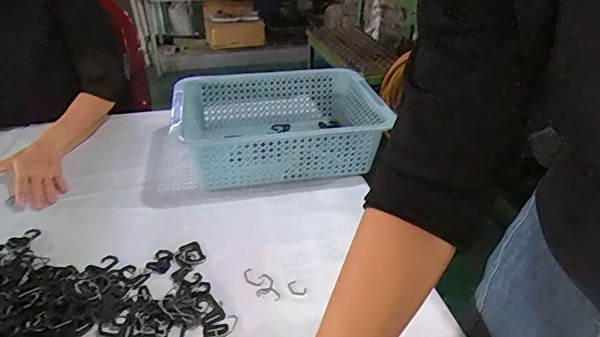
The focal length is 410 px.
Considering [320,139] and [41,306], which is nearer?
[41,306]

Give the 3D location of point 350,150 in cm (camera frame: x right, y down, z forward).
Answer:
(9.0, -3.2, 73.1)

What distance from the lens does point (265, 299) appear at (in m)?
0.537

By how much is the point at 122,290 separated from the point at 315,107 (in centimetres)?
57.3

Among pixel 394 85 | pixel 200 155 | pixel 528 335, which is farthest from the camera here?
pixel 394 85

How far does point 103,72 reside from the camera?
3.292 feet

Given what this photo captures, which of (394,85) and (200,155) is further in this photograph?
(394,85)

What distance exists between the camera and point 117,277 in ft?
1.813

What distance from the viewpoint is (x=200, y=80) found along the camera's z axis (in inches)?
34.46

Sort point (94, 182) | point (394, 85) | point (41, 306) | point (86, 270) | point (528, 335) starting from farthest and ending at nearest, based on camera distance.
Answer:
point (394, 85)
point (94, 182)
point (86, 270)
point (41, 306)
point (528, 335)

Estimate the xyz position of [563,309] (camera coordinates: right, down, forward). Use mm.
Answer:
(251, 135, 393)

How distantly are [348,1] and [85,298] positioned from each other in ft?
7.582

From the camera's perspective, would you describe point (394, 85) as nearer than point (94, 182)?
No

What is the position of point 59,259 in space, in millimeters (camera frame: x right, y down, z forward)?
(-340, 128, 582)

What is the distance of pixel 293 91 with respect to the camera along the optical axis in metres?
0.929

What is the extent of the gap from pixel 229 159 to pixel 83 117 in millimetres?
377

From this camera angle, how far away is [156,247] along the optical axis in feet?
1.990

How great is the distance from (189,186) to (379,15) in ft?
6.525

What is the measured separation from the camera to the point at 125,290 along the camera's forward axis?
53.8 centimetres

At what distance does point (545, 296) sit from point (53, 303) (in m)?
0.563

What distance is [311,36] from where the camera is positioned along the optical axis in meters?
2.203

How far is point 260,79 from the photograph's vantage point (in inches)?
35.64

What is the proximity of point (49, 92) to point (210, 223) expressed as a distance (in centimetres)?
50.5
